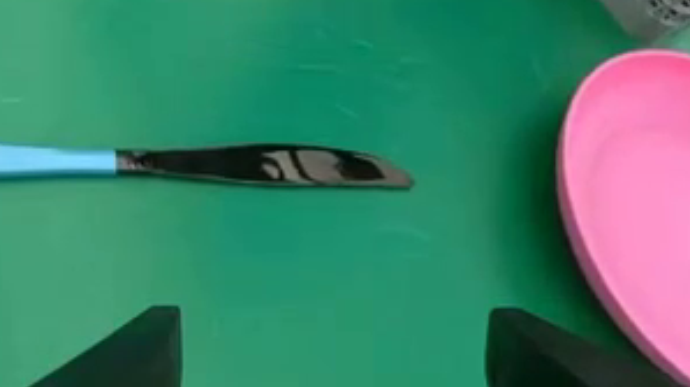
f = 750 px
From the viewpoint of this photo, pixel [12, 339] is 24.0 cm away.
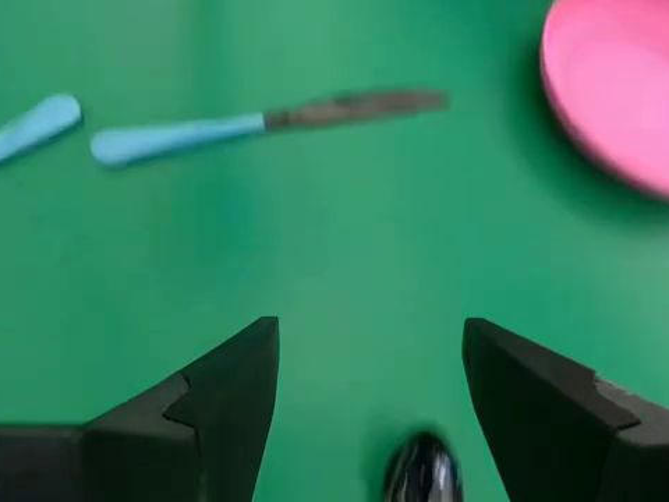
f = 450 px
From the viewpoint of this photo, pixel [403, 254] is 26.9 cm away.
